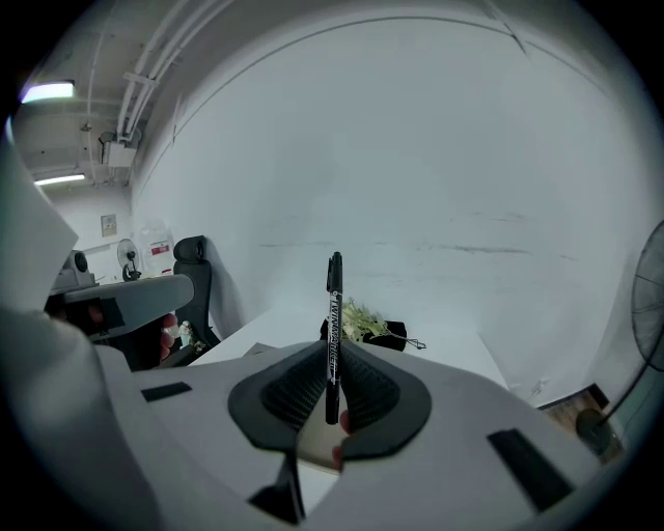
Depth-wise, which is further back, the surface at (418, 219) or the surface at (201, 305)?
The surface at (201, 305).

please estimate depth for the surface at (464, 350)
Round it.
15 inches.

Give me the direct distance from the surface at (320, 269) to the surface at (340, 187). Round it.
12 inches.

Is the surface at (320, 269) more remote from the camera than the surface at (340, 187)? Write 1 for yes and 0 for no.
1

From the camera, how far is the surface at (316, 179)? Round it.
21 inches.

